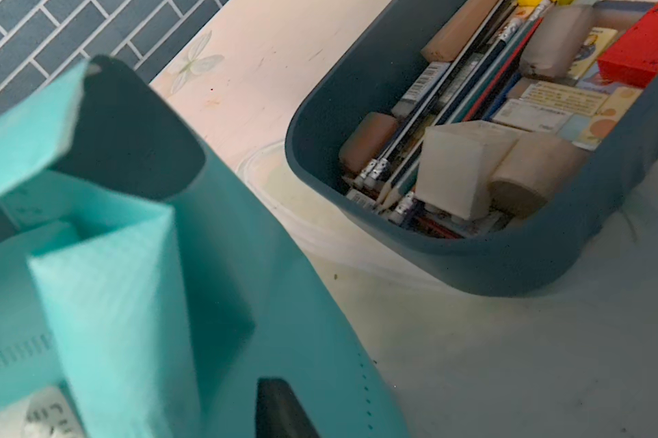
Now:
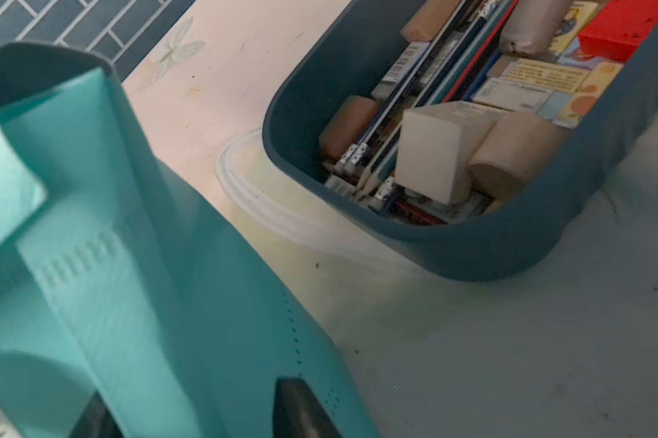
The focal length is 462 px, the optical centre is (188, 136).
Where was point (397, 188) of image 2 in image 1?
[417, 203]
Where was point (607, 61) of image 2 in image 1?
[625, 86]
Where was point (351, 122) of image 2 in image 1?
[371, 138]
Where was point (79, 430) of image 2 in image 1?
moved
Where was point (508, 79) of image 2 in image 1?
[528, 101]
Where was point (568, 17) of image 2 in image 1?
[587, 43]
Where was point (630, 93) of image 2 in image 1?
[648, 117]
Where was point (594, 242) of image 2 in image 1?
[612, 261]
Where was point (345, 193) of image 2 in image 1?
[366, 205]
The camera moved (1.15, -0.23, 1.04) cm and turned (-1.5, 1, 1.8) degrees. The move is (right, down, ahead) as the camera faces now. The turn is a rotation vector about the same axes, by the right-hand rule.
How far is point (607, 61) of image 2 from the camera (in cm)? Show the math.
Match in image 1: (625, 86)
Lens distortion: small
With the camera's turn undone = (625, 86) rotated by (1.5, -1, -1.8) degrees = (610, 61)
Shift in x = 610 - 607 = 3 px, too small to triangulate
Estimated depth ≈ 22.0 cm
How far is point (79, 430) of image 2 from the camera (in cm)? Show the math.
Match in image 1: it moved, so can't triangulate
Estimated depth ≈ 7.9 cm
